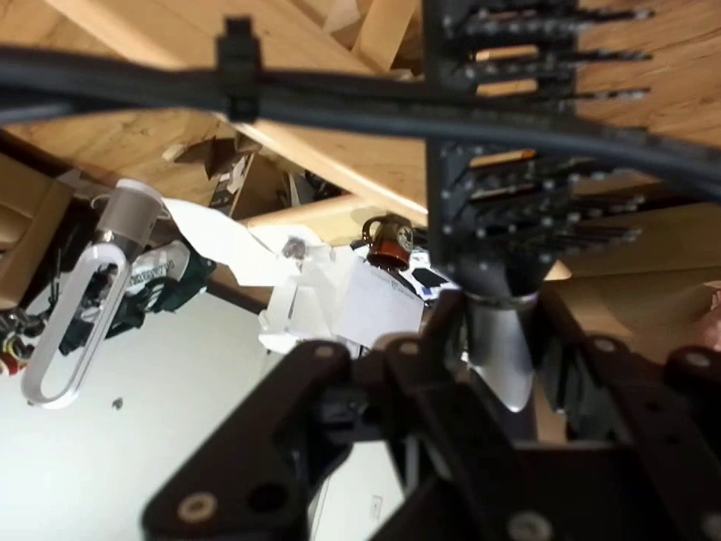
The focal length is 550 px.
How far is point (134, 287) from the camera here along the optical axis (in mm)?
3249

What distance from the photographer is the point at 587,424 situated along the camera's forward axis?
0.396 feet

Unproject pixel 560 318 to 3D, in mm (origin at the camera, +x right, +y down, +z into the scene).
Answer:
(53, 13, 144)

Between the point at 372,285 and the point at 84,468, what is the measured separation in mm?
2757

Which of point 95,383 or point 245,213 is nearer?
point 245,213

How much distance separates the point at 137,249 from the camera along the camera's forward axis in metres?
2.993

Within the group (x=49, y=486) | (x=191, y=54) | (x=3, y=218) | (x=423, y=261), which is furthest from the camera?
(x=49, y=486)

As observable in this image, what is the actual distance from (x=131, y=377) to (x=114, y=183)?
1.347 metres

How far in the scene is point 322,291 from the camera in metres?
1.720

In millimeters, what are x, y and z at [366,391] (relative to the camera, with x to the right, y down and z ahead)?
(1, 25, 114)

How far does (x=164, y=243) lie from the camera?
11.135 feet

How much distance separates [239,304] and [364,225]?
9.690 ft

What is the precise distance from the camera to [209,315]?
158.89 inches

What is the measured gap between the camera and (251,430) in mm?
99

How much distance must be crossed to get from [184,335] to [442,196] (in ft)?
13.115

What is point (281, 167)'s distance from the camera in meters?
1.945

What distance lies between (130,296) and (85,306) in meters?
0.228

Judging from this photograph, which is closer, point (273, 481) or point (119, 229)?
point (273, 481)

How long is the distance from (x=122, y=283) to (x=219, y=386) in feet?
4.399

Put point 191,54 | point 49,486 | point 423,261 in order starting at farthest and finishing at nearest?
point 49,486, point 423,261, point 191,54

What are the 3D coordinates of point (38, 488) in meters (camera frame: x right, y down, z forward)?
(-1.869, 1.269, 3.345)

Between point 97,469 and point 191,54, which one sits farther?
point 97,469

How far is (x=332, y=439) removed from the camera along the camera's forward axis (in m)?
0.100
